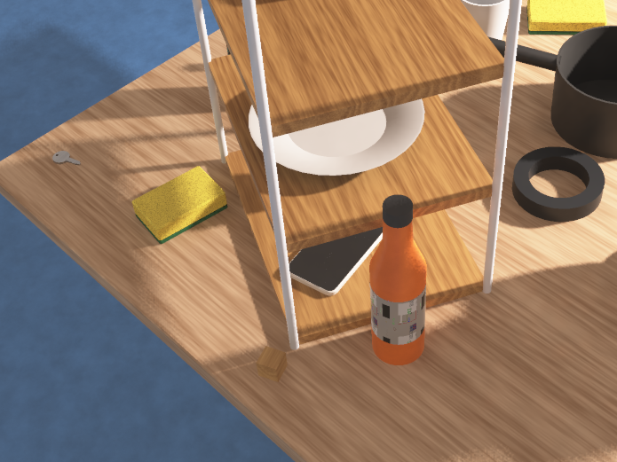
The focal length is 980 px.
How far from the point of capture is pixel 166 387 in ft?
7.057

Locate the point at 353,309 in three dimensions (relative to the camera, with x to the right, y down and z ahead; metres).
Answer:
(0.053, 0.093, 1.161)

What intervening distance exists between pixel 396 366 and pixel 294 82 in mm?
364

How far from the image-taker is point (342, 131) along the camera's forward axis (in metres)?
1.125

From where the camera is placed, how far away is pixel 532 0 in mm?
1531

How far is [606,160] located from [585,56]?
0.547 ft

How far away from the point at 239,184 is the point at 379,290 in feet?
1.154

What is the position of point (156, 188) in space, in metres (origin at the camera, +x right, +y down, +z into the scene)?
(-0.201, -0.056, 1.299)

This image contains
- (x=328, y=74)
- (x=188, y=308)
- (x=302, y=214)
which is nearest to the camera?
(x=328, y=74)

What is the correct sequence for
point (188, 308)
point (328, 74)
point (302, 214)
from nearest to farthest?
point (328, 74) → point (302, 214) → point (188, 308)

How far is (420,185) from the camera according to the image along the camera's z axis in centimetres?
106.4

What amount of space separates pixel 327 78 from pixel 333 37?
0.212 ft

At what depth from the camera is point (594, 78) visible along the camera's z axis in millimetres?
1422

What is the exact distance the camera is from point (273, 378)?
1113mm

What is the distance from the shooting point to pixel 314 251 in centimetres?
121.6

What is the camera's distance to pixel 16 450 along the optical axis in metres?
2.067

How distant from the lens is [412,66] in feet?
3.098

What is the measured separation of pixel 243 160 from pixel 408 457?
0.494 m

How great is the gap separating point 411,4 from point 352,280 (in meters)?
0.347

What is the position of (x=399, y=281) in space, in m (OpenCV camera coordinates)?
(0.094, 0.052, 1.014)

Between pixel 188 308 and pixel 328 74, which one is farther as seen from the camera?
pixel 188 308
